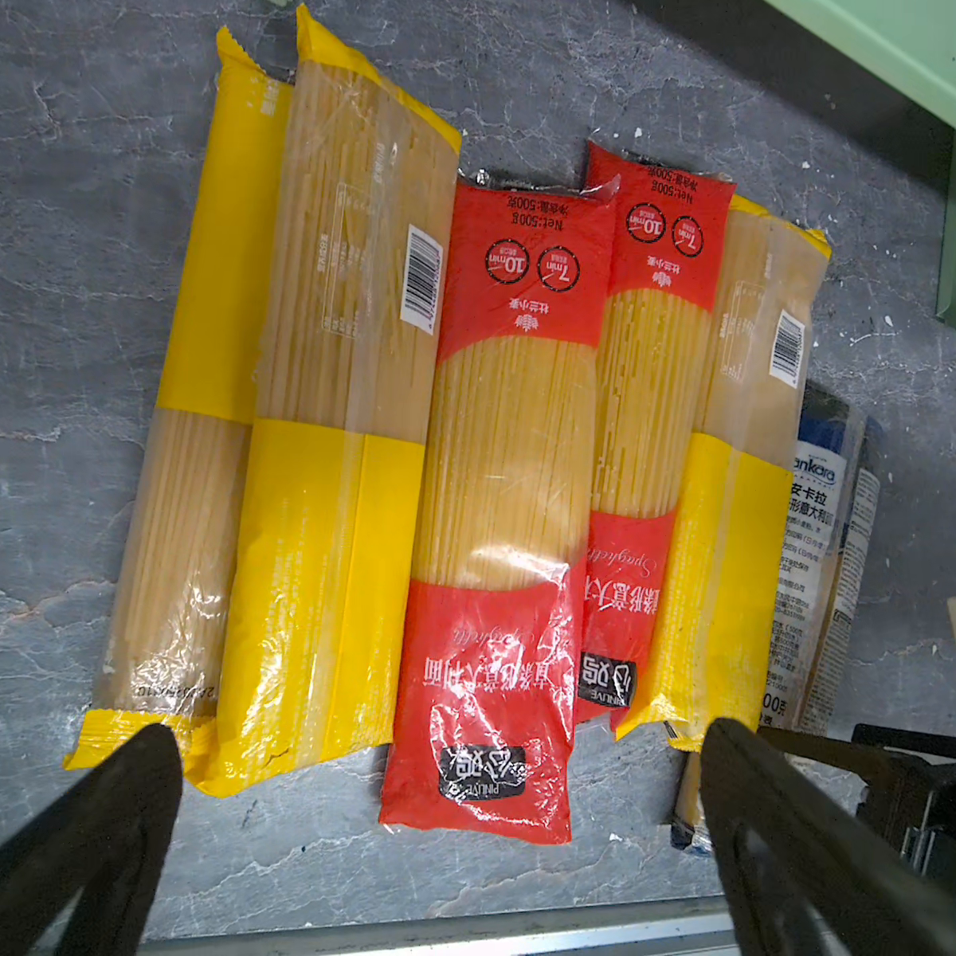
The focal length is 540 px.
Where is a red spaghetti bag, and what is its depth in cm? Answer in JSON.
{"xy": [674, 207], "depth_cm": 28.2}
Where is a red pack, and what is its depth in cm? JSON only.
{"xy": [493, 639], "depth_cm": 23.5}
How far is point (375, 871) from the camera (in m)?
0.252
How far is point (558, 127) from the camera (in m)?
0.297
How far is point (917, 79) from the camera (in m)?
0.209
